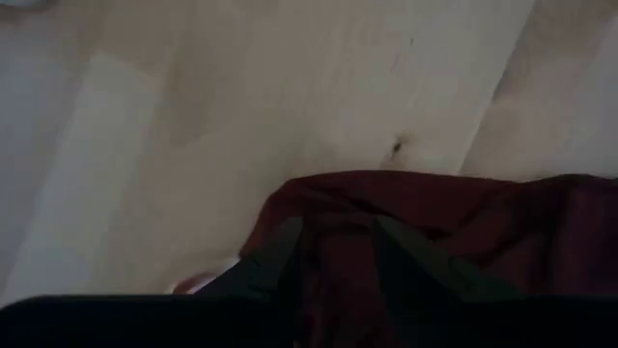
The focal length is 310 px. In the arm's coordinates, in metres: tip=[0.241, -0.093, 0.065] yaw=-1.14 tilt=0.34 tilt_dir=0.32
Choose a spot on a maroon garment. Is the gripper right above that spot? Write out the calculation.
Maroon garment: at (533, 230)
Going straight down, the gripper lands at: (325, 209)
Offset right in the picture ~ 0.115 m
Offset up in the picture ~ -0.012 m
Picture right, in the arm's axes = (cos(yaw), sin(yaw)) = (cos(-1.14), sin(-1.14)) = (0.418, -0.909)
Picture up, in the arm's axes = (-sin(yaw), cos(yaw)) = (0.909, 0.418)
Move = offset right * picture right + offset up * picture up = 0.115 * (0.418, -0.909) + (-0.012) * (0.909, 0.418) = (0.037, -0.110) m
Target = tip + move = (0.241, -0.093) + (0.037, -0.110) = (0.278, -0.203) m
Distance to move = sqrt(0.037**2 + (-0.110)**2) = 0.116 m
Lined up (within 0.02 m)? 0.116 >= 0.02, so no
